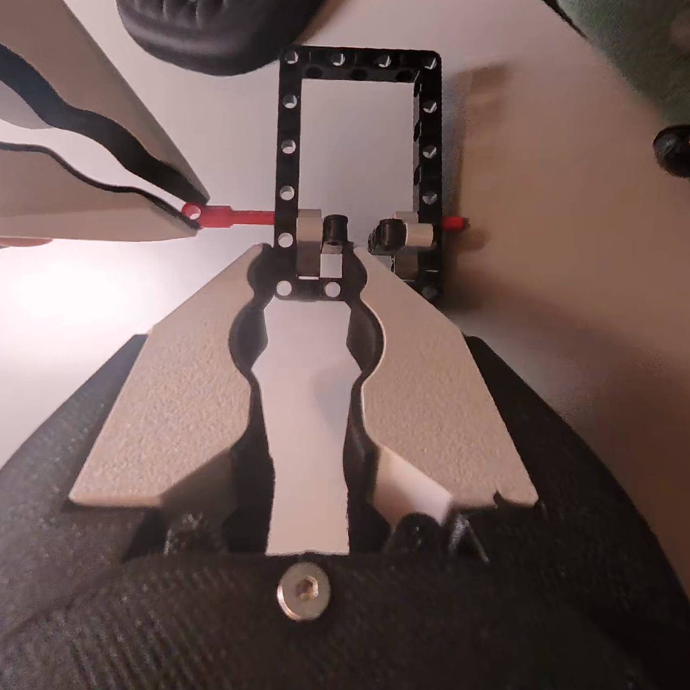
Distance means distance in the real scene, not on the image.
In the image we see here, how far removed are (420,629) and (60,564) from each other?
0.146 ft

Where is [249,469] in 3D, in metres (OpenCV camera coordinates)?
(-0.017, 0.020, 0.074)

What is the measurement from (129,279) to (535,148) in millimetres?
182

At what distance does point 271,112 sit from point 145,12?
0.289 feet

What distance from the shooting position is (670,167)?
0.366 ft

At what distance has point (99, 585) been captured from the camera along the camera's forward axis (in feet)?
0.171

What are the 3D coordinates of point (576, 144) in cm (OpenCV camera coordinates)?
(7.4, -6.7, 14.2)

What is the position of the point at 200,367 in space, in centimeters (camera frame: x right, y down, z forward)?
(-2.9, 0.4, 8.5)

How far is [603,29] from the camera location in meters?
0.129

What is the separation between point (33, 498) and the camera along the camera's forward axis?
0.063 m

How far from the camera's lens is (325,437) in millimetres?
165

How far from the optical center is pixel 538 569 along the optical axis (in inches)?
2.46

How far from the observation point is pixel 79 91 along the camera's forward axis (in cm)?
9.7

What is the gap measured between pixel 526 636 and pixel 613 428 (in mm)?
102

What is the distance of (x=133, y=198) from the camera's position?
0.111m

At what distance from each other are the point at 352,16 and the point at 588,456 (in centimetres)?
18.7

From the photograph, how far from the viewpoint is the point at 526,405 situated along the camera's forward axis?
0.276ft
